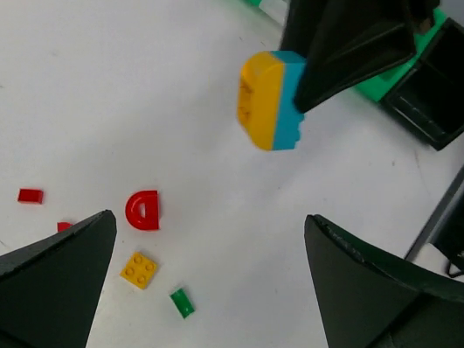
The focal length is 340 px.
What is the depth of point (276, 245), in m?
0.45
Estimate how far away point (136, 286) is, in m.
0.40
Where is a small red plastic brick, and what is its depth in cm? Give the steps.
Position in the image: (32, 196)
Opposite edges: (19, 195), (43, 197)
Apparent size = √((43 - 19)² + (197 - 195)²) = 24 px
True size ≈ 2.7 cm
Depth = focal length · true size / apparent size = 340 · 2.7 / 24 = 38.3 cm
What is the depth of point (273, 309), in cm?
42.3
